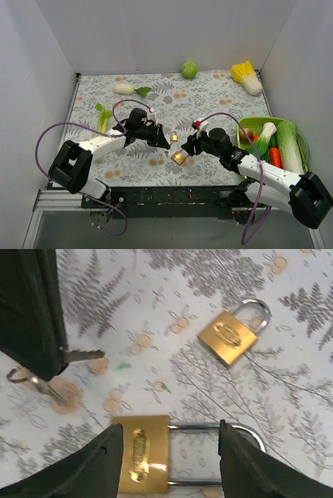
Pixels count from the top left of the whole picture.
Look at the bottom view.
Q1. Distance of point (294,495) from the lens in cm?
A1. 6.9

Q2. Tell me the distance between the camera and the lock near (140,454). [cm]
A2. 23.4

Q3. I'm trying to figure out if point (290,348) or the small key near (83,355) is closer to the camera. Which?
A3. small key near (83,355)

Q4. What's the camera depth reading for point (44,428) in cm?
A4. 27.3

Q5. I need to know: is point (69,269) over 13 centimeters from the camera?
A5. Yes

